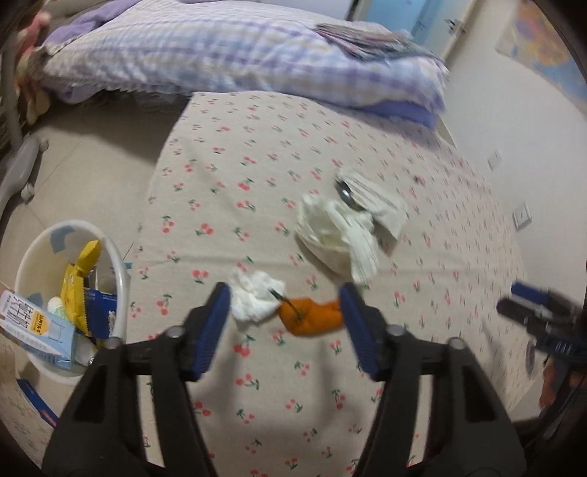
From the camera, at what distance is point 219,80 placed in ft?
1.242

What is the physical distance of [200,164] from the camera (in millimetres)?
237

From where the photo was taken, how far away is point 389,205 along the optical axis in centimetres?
22.3

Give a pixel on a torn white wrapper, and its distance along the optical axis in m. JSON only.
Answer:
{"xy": [371, 195], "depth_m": 0.229}

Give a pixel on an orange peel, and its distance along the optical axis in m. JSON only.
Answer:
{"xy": [312, 317], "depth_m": 0.160}

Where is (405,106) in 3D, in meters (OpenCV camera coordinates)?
(0.234, -0.241, 0.345)

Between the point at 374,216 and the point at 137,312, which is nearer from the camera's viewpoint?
the point at 137,312

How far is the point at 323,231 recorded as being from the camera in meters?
0.180

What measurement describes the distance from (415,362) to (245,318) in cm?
12.3

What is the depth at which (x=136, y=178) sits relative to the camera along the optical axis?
568 mm

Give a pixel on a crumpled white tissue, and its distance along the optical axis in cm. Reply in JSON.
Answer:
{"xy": [255, 299], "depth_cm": 15.9}

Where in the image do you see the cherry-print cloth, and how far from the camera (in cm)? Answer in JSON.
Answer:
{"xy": [257, 154], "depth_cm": 25.5}

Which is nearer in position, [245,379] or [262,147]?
[245,379]

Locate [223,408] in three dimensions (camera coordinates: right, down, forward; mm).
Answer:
(-45, 132, 125)

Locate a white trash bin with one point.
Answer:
[33,257]

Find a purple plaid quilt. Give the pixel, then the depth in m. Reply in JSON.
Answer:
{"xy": [220, 48], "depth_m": 0.345}

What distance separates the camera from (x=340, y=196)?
24.7 cm

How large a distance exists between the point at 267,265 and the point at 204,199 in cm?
9.3

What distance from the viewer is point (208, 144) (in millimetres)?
255

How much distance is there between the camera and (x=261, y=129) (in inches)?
11.02

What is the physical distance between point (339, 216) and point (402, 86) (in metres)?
0.301

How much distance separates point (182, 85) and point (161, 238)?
1.372 feet
